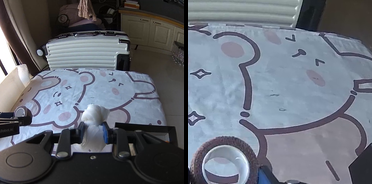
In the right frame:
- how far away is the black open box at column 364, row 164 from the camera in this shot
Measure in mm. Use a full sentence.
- The black open box at column 364, row 164 has a depth from the camera of 335 millimeters.
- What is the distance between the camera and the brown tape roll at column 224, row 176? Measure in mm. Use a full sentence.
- Seen from the camera, the brown tape roll at column 224, row 176 lies at a depth of 321 millimeters.
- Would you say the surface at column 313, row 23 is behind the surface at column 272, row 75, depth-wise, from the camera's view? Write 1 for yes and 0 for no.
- 1
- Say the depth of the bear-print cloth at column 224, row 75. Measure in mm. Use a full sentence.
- The bear-print cloth at column 224, row 75 sits 453 millimeters from the camera.
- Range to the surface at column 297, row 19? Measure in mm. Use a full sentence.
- The estimated depth of the surface at column 297, row 19 from the camera is 600 millimeters.
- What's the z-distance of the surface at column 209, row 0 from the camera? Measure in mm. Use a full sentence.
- The surface at column 209, row 0 is at a depth of 510 millimeters.
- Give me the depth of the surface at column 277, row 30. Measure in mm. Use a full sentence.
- The distance between the lens and the surface at column 277, row 30 is 571 millimeters.
